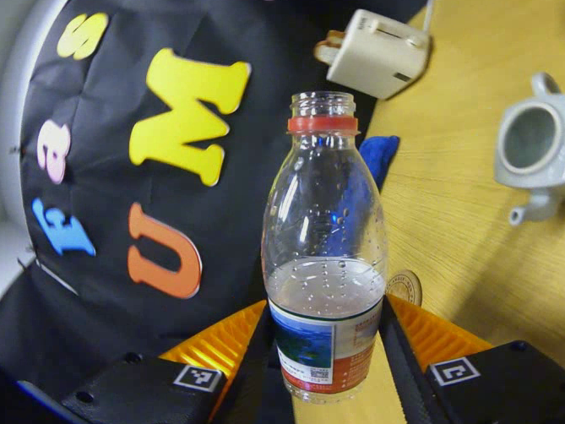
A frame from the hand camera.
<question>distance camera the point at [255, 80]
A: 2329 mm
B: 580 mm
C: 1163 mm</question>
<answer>B</answer>
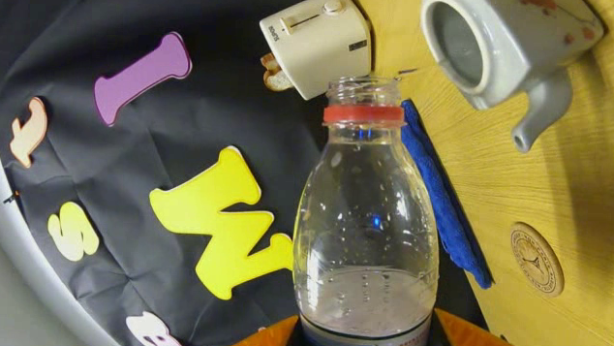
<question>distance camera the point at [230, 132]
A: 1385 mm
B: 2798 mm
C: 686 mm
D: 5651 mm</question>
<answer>C</answer>
